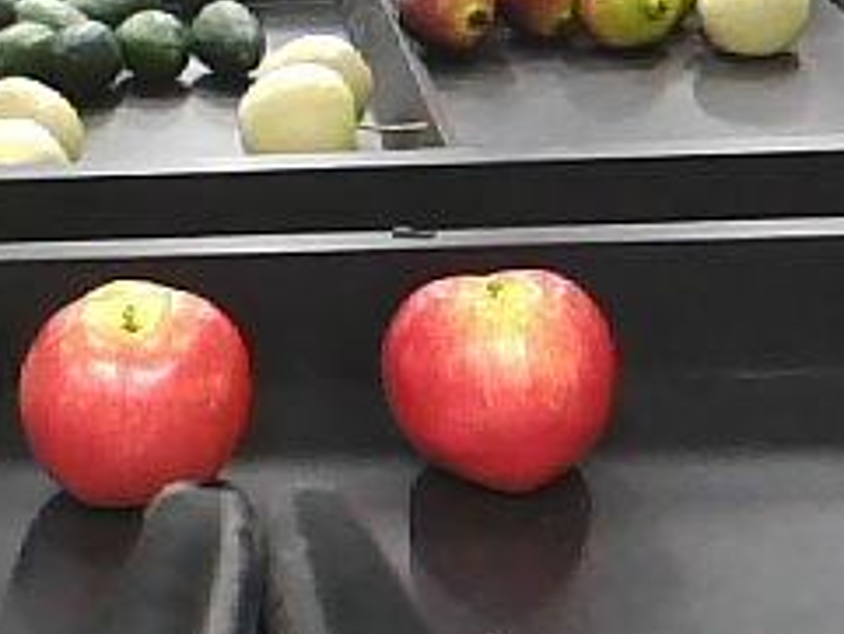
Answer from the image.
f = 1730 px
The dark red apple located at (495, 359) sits 0.700 m from the camera.
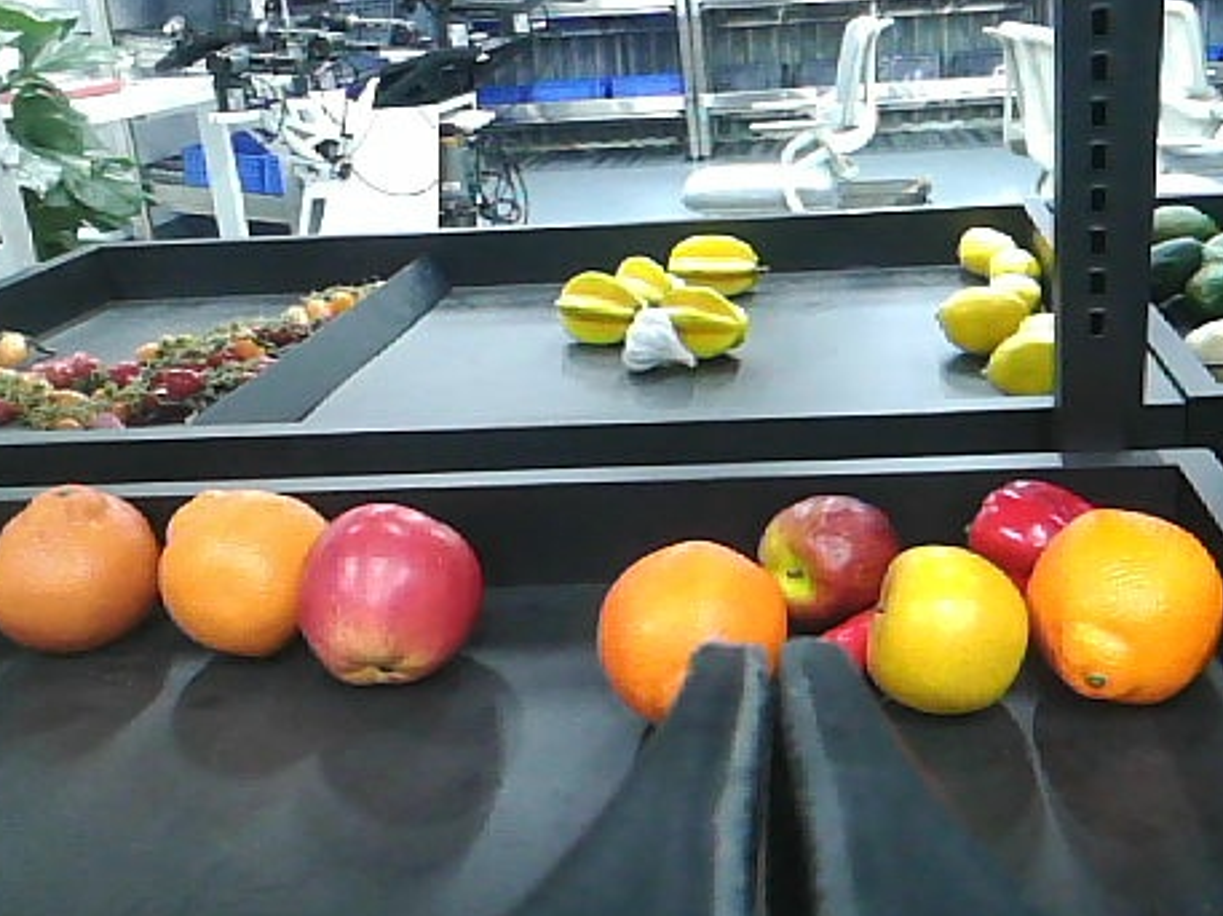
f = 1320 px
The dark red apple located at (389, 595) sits 0.686 m from the camera.
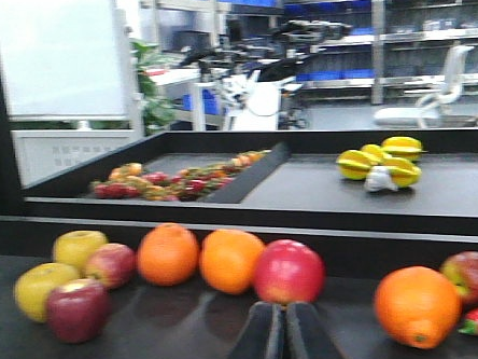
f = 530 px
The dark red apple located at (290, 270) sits 0.690 m from the camera.
